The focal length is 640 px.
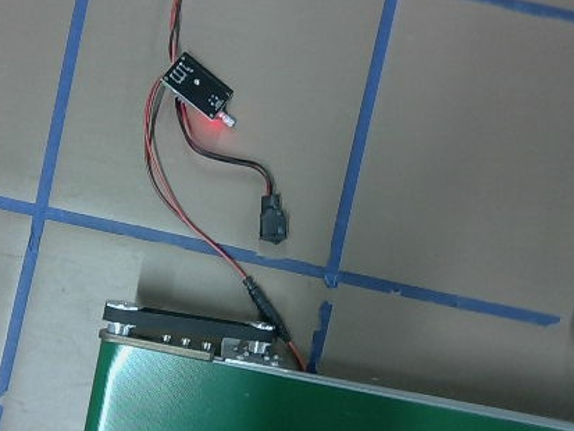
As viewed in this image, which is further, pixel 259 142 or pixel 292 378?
pixel 259 142

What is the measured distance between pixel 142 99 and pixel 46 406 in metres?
0.260

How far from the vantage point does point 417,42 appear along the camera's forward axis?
534mm

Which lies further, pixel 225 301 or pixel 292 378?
pixel 225 301

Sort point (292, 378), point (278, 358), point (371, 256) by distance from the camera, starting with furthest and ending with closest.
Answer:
point (371, 256)
point (278, 358)
point (292, 378)

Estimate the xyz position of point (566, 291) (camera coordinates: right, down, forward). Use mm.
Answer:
(223, 61, 536)

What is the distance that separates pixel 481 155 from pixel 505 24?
0.347 feet

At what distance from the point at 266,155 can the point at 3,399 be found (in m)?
0.290

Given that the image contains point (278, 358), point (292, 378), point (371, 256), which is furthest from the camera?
point (371, 256)

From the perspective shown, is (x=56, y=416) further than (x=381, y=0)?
No

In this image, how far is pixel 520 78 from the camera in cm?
53.9

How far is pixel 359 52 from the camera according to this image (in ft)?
1.738

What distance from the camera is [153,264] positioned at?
1.675ft

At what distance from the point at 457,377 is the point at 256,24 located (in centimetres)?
32.6

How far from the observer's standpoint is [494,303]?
0.531 m

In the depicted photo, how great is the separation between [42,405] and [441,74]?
417 millimetres

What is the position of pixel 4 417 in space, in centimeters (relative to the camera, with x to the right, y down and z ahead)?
(-22.8, 16.3, 49.7)

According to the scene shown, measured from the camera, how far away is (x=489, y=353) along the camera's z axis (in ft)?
1.737

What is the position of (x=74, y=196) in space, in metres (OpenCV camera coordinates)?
(-0.171, -0.015, 0.508)

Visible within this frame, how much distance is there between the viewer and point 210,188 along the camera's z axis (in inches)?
20.34

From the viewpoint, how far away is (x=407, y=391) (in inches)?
20.58

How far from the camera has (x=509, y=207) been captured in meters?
0.535

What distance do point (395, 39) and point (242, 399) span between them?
1.005 ft
